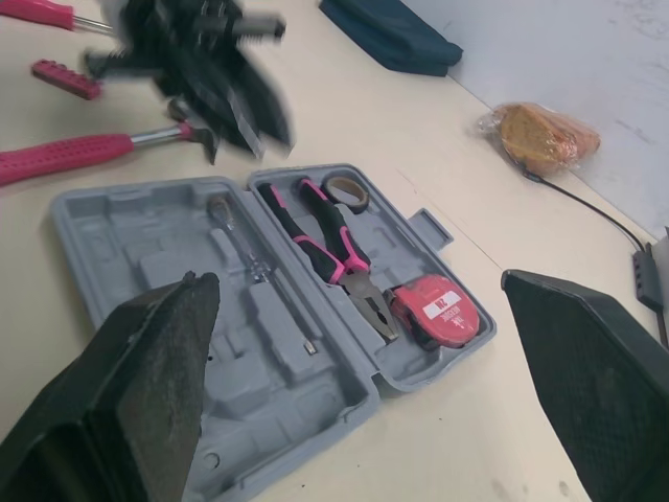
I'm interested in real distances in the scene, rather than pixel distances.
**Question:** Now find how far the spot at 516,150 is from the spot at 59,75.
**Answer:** 53.4 centimeters or so.

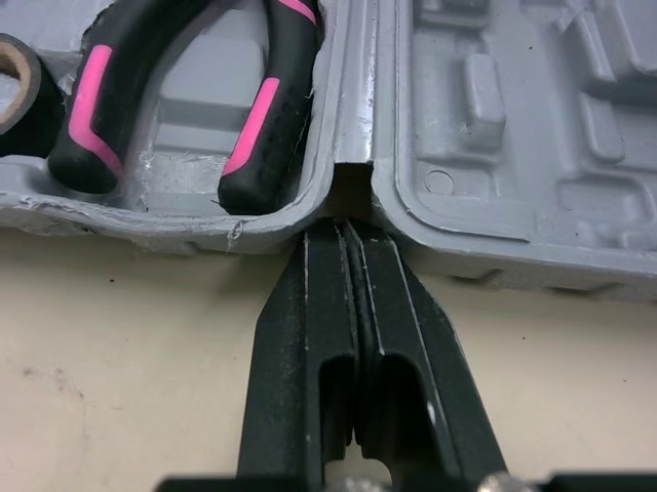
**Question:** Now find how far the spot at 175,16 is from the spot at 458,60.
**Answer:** 7.7 centimeters or so.

